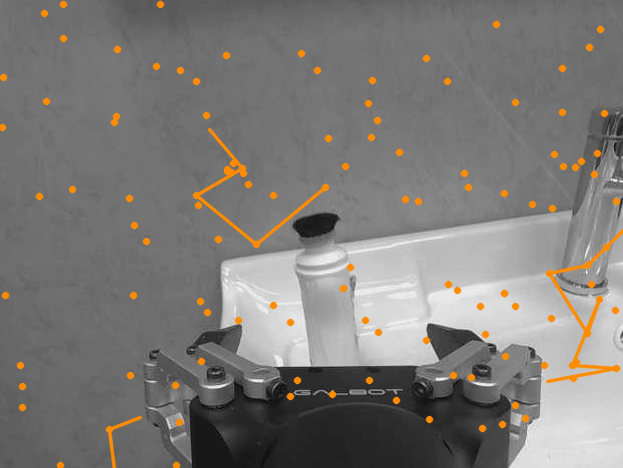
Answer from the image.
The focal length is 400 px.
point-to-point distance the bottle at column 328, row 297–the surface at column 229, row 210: 198 mm
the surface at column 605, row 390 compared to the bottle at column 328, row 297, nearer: The bottle at column 328, row 297
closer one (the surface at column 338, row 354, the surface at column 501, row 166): The surface at column 338, row 354
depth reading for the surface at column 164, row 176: 407 mm
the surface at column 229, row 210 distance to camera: 427 mm
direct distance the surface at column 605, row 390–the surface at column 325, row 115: 395 mm
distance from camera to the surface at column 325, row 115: 413 mm
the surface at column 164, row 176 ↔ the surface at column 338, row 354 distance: 255 mm
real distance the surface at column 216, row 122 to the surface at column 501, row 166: 322 mm
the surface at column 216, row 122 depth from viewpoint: 400 mm
